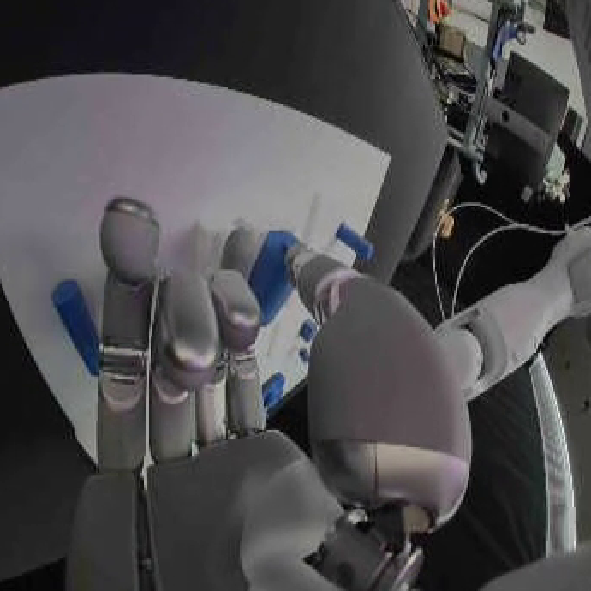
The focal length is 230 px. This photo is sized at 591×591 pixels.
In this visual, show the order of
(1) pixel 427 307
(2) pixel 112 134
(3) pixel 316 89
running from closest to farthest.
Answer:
1. (2) pixel 112 134
2. (3) pixel 316 89
3. (1) pixel 427 307

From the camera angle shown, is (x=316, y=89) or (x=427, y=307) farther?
(x=427, y=307)

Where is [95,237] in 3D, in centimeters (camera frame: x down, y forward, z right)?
(-2.3, 8.2, -9.5)

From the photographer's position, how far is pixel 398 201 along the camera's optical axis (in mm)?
404

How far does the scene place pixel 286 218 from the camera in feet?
0.606

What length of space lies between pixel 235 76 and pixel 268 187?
6.5cm

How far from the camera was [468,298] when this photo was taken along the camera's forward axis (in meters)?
2.453

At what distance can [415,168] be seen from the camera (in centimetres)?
40.1

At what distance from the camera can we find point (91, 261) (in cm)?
8.5

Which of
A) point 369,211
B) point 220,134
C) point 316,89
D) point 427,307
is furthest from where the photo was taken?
point 427,307

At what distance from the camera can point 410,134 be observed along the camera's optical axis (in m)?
0.309

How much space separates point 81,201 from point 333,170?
0.630ft

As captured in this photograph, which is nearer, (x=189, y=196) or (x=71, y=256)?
(x=71, y=256)

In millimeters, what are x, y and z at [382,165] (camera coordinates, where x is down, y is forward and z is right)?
(-135, 277, 117)

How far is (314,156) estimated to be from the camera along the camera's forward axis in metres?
0.174

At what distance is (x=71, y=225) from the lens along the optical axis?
7.0 cm

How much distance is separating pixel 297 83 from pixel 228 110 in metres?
0.057

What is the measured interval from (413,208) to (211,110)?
560mm

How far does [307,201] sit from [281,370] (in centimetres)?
22.7

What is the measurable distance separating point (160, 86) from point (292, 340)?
27.6 cm

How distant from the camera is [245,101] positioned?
111 millimetres

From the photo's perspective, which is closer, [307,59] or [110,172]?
[110,172]

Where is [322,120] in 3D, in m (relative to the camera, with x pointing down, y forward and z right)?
(-0.112, 0.166, 0.025)
